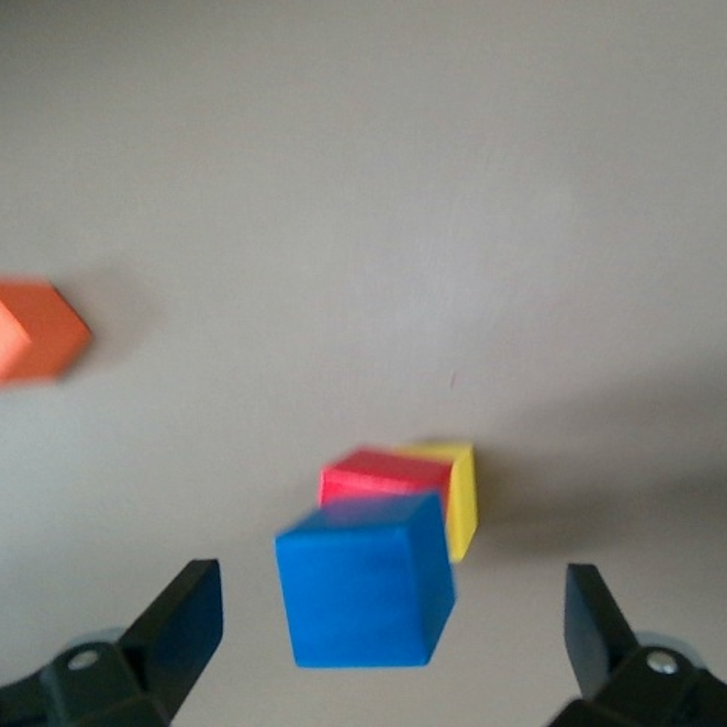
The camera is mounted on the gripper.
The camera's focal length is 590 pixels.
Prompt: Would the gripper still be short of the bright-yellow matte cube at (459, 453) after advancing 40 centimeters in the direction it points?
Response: no

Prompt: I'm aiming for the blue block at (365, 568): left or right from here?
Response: left

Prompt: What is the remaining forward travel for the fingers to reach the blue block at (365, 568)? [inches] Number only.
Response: 1.4

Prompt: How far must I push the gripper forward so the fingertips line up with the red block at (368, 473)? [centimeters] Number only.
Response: 9.7

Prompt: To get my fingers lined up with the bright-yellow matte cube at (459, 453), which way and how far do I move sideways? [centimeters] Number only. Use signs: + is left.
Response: -2.3

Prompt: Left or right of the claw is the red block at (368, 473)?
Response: left

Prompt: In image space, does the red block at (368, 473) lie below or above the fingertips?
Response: above

